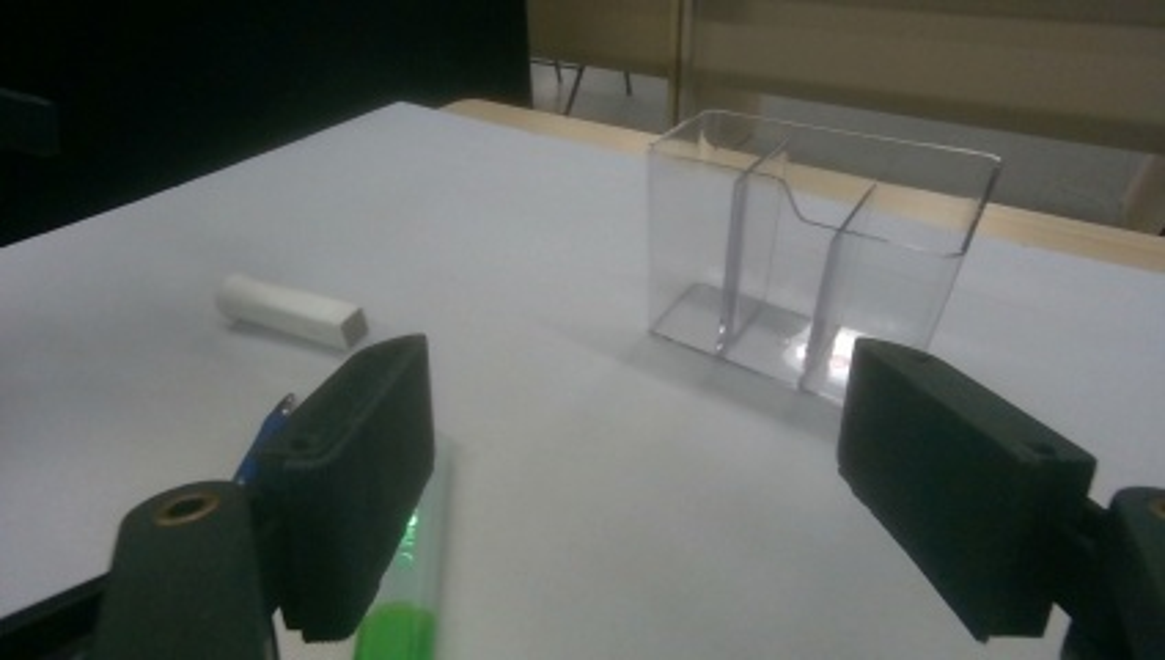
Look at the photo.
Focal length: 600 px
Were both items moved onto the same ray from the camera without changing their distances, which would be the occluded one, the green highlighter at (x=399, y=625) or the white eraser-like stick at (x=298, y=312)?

the white eraser-like stick

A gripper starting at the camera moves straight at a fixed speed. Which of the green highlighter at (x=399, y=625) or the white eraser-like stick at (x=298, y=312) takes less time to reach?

the green highlighter

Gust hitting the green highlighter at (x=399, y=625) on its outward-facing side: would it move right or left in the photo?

right

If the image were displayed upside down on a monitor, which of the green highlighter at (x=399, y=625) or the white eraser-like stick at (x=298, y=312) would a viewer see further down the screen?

the white eraser-like stick

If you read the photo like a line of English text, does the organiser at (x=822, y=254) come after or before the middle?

after

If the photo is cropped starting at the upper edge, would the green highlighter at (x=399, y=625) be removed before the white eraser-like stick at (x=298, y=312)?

no

